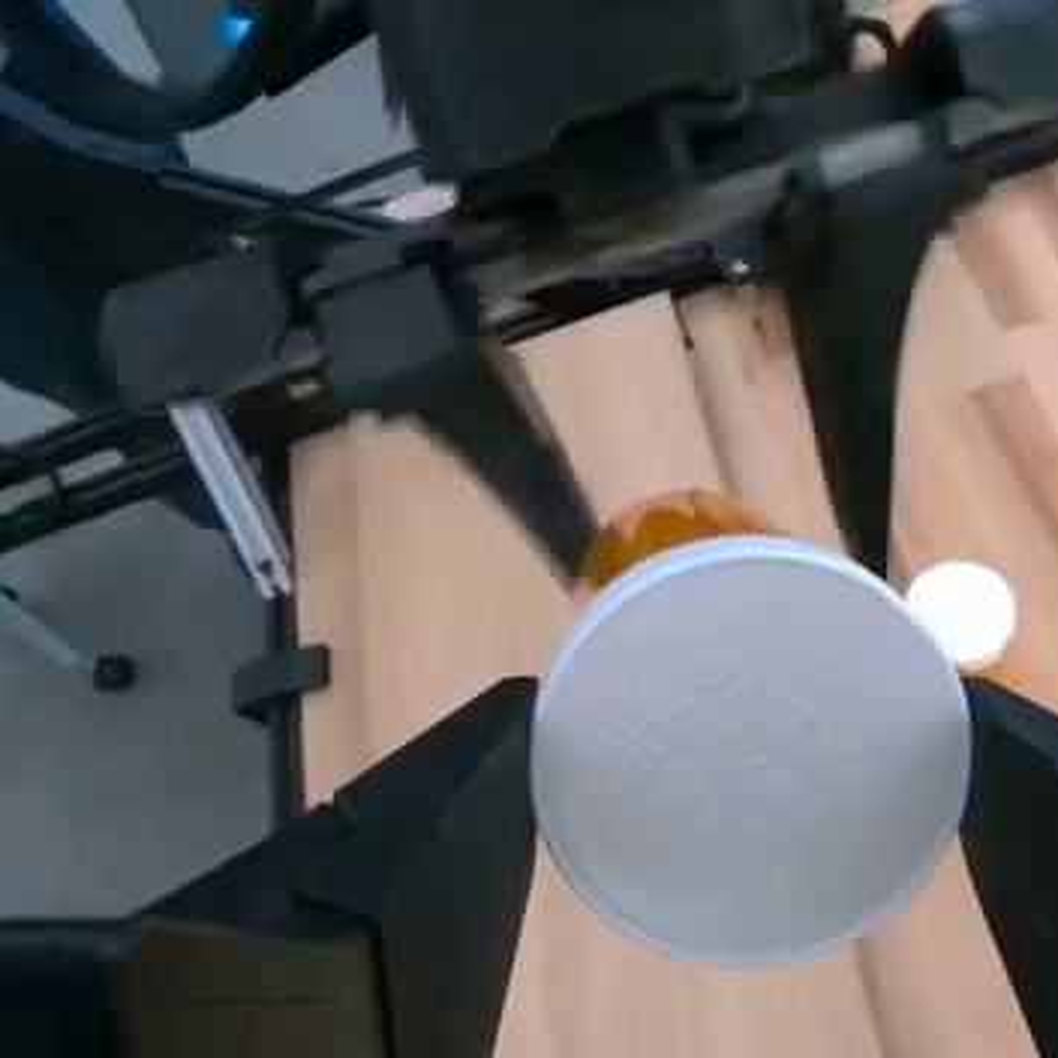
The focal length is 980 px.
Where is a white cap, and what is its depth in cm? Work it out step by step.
Position in the image: (749, 749)
Edge pixels: (751, 536), (751, 966)
Span in the image = 966 - 536 = 430 px
True span ≈ 4.4 cm
Depth = focal length · true span / span in the image = 980 · 4.4 / 430 = 10.0 cm
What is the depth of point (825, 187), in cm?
16.7
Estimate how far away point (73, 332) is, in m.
0.54
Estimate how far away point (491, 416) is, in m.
0.18
